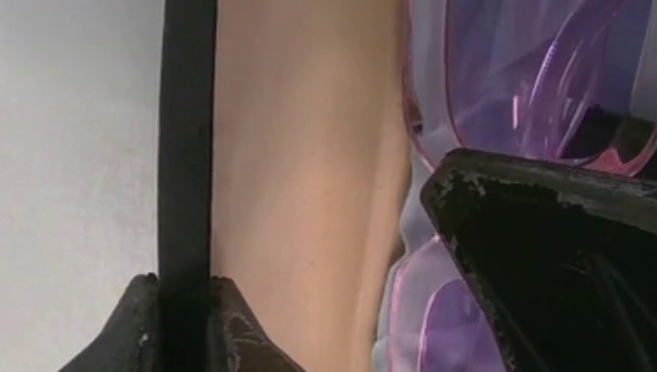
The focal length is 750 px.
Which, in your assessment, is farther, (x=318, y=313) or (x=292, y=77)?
(x=318, y=313)

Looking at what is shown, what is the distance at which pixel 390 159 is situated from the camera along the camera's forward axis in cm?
16.0

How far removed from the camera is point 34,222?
190 millimetres

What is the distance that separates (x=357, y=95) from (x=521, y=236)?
44 millimetres

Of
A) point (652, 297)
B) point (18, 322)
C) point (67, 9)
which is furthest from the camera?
point (18, 322)

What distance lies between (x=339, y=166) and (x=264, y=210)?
0.060 feet

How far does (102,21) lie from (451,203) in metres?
0.087

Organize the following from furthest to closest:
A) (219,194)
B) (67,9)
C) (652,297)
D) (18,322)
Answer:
(18,322) > (67,9) > (219,194) > (652,297)

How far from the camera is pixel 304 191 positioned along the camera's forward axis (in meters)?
0.155

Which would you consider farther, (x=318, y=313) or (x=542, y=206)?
(x=318, y=313)

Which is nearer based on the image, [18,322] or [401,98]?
[401,98]

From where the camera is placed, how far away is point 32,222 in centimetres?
19.0

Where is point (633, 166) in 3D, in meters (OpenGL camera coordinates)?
(0.054, 0.003, -0.147)

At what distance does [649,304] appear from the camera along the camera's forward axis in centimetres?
11.0

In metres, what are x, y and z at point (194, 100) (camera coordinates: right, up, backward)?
(-0.021, 0.013, -0.114)

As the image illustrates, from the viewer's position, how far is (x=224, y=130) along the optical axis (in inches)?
5.24

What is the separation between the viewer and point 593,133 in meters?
0.147

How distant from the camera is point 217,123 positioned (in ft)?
0.424

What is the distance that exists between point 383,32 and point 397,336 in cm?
6.8

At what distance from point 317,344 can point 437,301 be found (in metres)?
0.028

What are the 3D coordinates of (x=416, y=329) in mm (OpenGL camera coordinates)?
(19, -32, -172)

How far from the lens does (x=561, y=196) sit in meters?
0.121

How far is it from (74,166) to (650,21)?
0.416 ft
